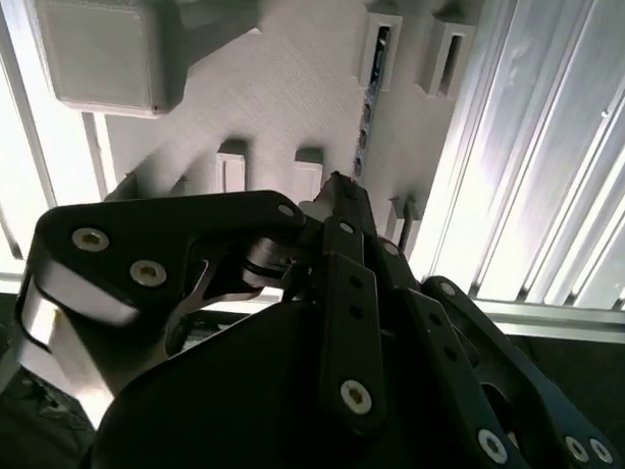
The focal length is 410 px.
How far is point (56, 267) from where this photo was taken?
70 millimetres

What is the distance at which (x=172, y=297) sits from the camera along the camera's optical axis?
74mm

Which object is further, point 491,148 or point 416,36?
point 491,148

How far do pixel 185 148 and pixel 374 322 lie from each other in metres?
0.202

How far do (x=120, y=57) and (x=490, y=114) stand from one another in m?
0.214

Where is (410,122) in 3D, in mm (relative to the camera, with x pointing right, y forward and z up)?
(58, 238, 66)

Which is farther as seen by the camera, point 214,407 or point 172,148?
point 172,148

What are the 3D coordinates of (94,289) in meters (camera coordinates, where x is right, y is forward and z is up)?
(-0.038, 0.070, -0.009)

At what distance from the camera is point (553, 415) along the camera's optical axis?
0.286 ft

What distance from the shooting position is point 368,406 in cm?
6.6

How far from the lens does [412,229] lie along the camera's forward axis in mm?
253

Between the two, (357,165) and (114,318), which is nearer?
(114,318)

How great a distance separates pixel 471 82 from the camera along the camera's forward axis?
0.230m

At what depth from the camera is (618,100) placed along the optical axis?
0.234 meters

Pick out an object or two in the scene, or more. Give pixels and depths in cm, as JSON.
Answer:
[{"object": "ram", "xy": [366, 118], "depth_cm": 22.8}]

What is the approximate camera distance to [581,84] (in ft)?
0.752

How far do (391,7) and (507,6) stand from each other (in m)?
0.063

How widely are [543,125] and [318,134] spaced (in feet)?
0.453
